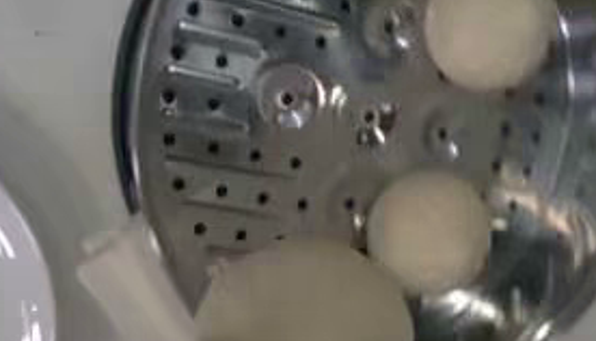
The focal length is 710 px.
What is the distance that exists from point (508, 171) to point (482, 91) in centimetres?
5.5

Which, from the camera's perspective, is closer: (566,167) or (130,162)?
(130,162)

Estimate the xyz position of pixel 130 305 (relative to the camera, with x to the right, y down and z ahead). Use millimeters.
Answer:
(-82, 66, 342)

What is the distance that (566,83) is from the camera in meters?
0.459

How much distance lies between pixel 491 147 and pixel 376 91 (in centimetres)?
8.8

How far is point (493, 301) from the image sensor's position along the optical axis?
16.60 inches

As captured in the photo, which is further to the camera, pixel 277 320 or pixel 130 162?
pixel 130 162

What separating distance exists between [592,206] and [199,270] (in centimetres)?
23.3

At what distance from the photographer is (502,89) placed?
0.451m

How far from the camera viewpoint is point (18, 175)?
1.641 feet

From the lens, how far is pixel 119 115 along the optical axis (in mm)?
365

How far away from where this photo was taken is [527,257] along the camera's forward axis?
0.433 metres

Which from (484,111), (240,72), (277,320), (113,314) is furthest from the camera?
(484,111)

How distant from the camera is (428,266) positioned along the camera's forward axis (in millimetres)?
396

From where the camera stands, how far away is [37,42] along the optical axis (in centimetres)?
49.3

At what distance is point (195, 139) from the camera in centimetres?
38.9

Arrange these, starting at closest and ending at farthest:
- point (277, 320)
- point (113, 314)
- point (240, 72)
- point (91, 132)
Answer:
1. point (277, 320)
2. point (113, 314)
3. point (240, 72)
4. point (91, 132)

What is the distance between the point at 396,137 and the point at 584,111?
0.123 metres

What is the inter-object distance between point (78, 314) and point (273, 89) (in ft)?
0.818

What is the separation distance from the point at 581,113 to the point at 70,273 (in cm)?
37.1

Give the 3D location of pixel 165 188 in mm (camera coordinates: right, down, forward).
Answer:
(-72, 10, 386)

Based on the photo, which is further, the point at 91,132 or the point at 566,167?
the point at 91,132

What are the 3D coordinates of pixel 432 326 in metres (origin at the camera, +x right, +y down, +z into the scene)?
(0.080, 0.093, 0.419)
